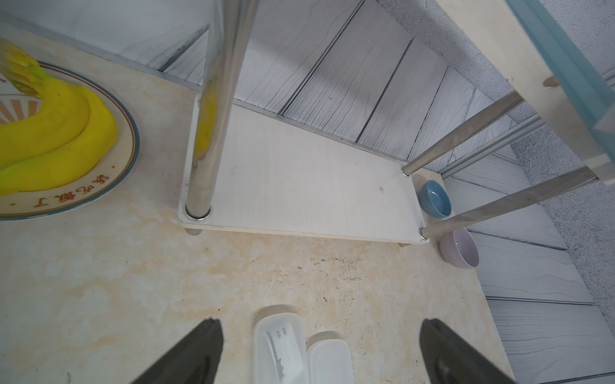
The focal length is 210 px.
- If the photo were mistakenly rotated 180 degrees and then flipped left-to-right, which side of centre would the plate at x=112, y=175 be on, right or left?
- Left
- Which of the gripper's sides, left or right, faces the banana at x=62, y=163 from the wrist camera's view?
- Left
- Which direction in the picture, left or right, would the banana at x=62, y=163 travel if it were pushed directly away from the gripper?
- Left
